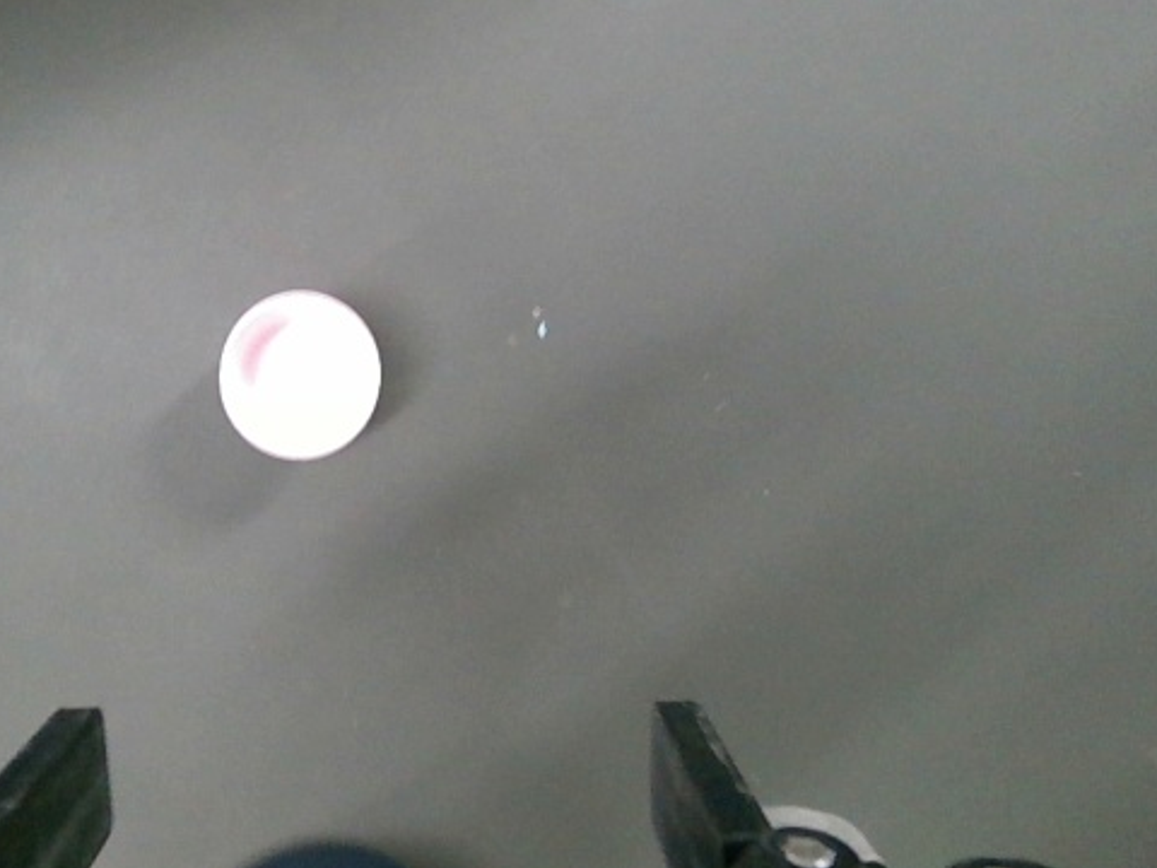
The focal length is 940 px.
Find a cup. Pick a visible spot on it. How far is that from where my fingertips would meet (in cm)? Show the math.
Where the fingertips would meet: pixel (383, 766), depth ≈ 16.4 cm
Cup: pixel (300, 374), depth ≈ 47.5 cm
Forward = object depth - fingertip depth = 47.5 - 16.4 = 31.1 cm
Right of the fingertips ≈ -6.2 cm
Down from the fingertips ≈ -8.2 cm
Total distance = √(forward² + right² + down²) = √(31.1² + (-6.2)² + (-8.2)²) = 32.8 cm
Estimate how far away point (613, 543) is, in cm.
57.1
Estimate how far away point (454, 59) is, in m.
0.521
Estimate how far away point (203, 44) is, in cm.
49.2
